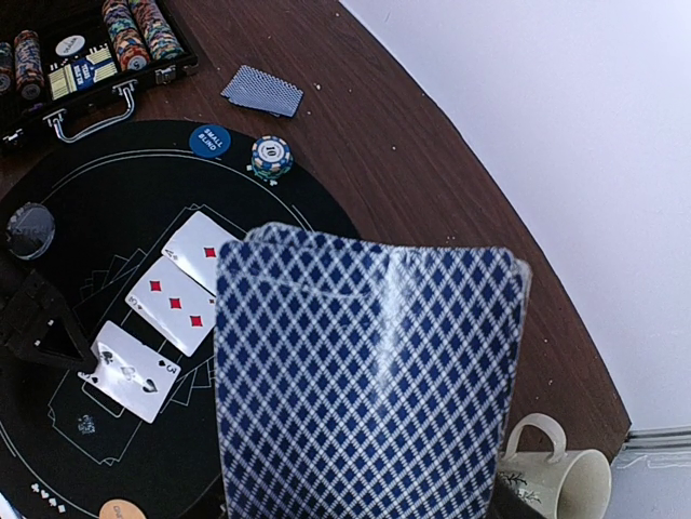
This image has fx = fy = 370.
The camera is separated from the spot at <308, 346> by 6.1 centimeters.
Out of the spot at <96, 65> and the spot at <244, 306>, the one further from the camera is the spot at <96, 65>.
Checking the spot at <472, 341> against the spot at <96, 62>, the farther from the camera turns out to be the spot at <96, 62>.
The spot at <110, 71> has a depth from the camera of 34.7 centimeters.
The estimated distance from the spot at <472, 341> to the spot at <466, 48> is 53.8 centimeters.
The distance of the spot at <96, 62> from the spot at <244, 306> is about 49.1 centimeters.
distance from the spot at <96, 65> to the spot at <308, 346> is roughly 49.6 centimeters
